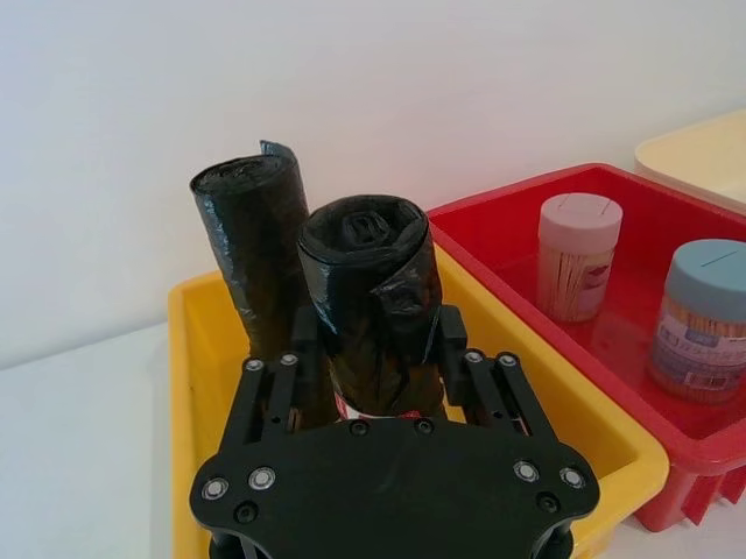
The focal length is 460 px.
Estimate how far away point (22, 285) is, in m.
0.365
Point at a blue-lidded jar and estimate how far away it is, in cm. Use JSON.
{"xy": [701, 322], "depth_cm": 25.2}
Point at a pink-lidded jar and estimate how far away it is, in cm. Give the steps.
Pixel: (579, 256)
Edges: (563, 321), (585, 194)
Size in pixels = √((585 − 563)² + (321 − 194)²) = 129 px
True size ≈ 9.8 cm
Depth = focal length × true size / size in pixels = 460 × 9.8 / 129 = 34.9 cm
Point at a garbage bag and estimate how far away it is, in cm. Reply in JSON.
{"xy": [372, 290], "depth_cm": 15.6}
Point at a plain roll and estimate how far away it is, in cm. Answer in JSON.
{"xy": [251, 250], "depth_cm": 21.4}
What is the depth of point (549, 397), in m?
0.225
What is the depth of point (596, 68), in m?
0.434
